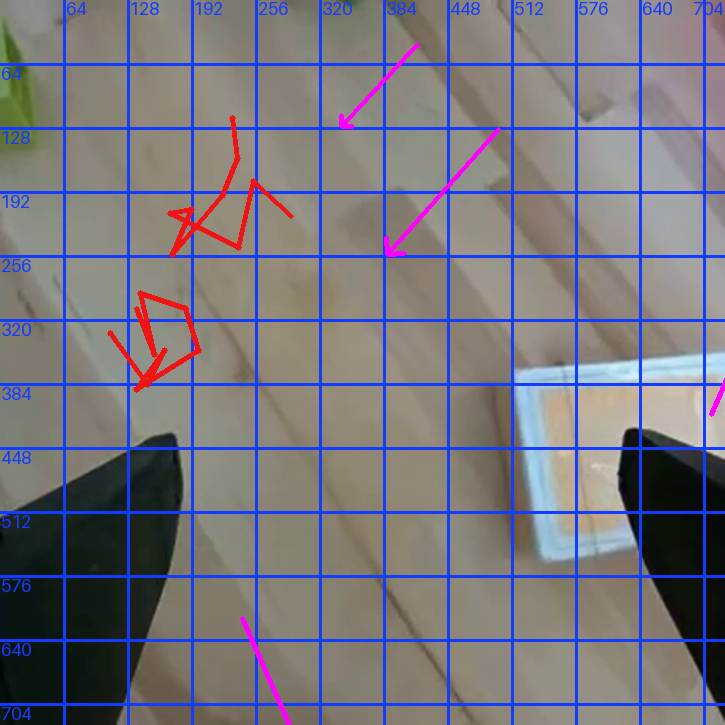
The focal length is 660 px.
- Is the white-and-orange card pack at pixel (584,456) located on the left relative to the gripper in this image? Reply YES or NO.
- NO
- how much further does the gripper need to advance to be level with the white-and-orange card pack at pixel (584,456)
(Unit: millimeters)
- The white-and-orange card pack at pixel (584,456) is 108 mm ahead.
